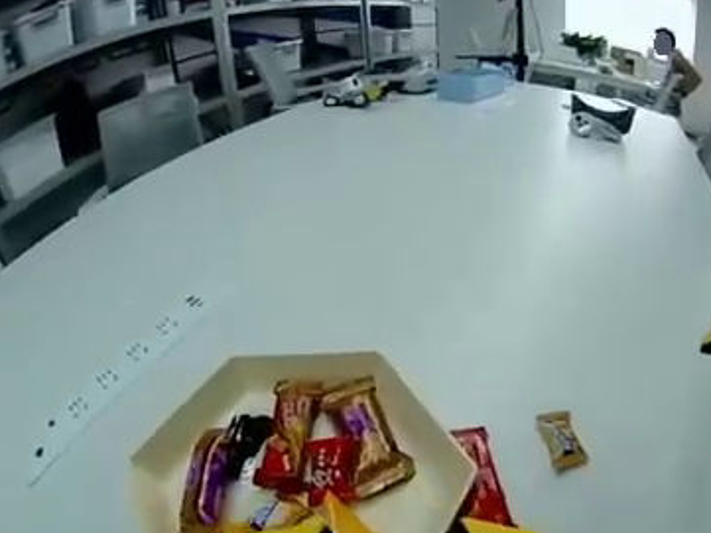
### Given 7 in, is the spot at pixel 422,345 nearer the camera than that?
No.

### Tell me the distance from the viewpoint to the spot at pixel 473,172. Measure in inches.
25.5 in.

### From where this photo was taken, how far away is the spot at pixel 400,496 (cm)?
21.8 cm.

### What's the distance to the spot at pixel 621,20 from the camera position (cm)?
345.6 cm.

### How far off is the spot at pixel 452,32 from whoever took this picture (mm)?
3942 mm.

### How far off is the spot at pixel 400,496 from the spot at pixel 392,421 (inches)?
2.1 in.

